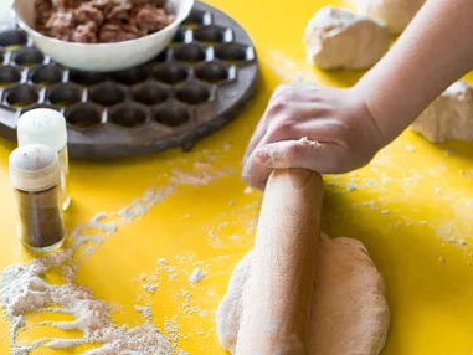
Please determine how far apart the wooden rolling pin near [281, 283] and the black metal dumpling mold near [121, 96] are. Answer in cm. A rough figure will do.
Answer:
30
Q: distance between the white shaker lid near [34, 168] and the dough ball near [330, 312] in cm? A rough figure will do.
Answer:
24
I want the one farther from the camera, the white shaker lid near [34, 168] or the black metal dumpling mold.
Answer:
black metal dumpling mold
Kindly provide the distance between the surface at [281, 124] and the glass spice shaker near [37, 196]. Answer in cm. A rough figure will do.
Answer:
20
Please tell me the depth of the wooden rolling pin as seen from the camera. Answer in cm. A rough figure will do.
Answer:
87
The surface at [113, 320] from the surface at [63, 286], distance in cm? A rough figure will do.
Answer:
5
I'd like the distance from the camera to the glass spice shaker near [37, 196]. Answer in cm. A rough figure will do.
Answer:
93
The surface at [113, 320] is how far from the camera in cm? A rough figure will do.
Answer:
91
